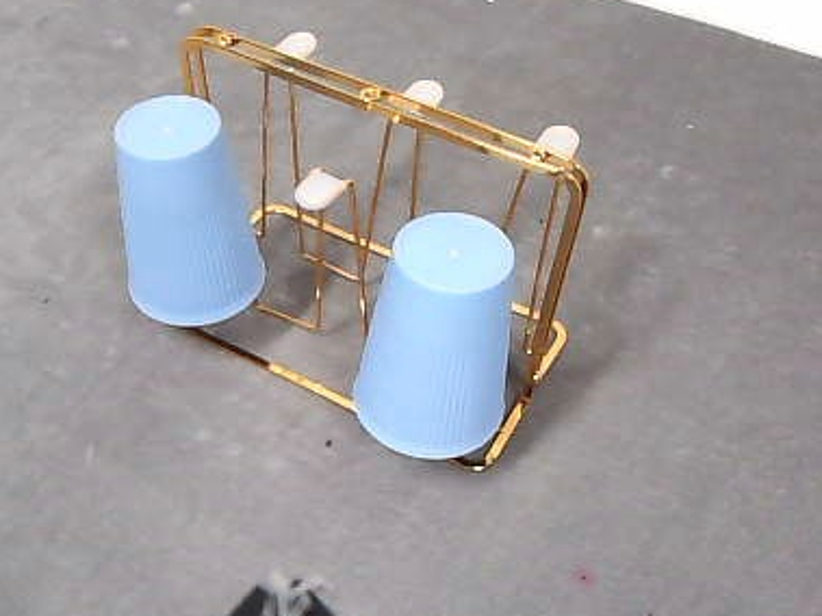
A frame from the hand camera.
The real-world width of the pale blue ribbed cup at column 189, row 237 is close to 2.7 inches.
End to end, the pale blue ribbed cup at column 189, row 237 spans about 4.8 inches.
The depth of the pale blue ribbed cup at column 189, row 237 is 20.4 inches.
